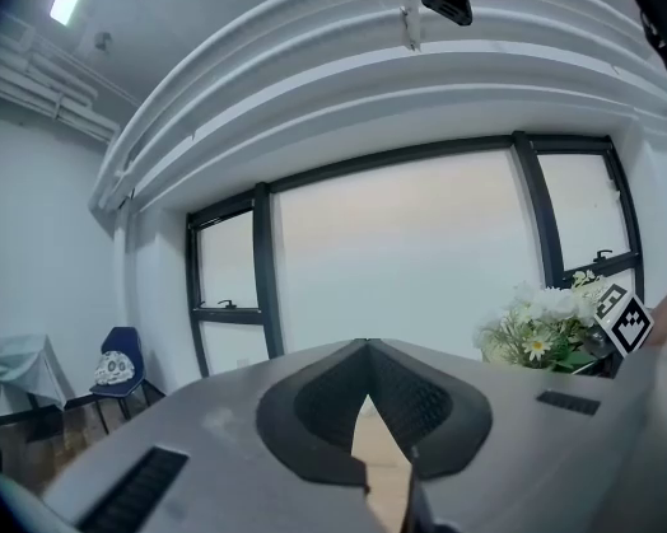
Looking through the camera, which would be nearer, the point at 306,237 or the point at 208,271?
the point at 306,237

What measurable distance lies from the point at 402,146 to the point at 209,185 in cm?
125.0

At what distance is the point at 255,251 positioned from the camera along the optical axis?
1226mm

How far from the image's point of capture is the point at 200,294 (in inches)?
59.95

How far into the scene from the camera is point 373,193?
0.999 meters

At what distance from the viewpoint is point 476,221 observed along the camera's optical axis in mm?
808

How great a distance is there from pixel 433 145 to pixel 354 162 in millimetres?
458

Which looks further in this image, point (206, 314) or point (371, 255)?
point (206, 314)

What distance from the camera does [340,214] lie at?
3.515 feet

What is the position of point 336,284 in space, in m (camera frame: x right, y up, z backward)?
(0.017, -0.101, -1.091)

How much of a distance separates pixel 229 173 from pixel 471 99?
1348 millimetres

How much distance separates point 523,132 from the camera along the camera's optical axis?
1.989ft

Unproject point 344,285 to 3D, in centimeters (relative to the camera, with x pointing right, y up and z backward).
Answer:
(5.9, -10.8, -107.4)

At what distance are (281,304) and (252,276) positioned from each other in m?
0.293

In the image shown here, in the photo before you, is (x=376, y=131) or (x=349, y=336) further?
(x=349, y=336)

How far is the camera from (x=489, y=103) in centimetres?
49.8

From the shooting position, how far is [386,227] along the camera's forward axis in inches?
38.58
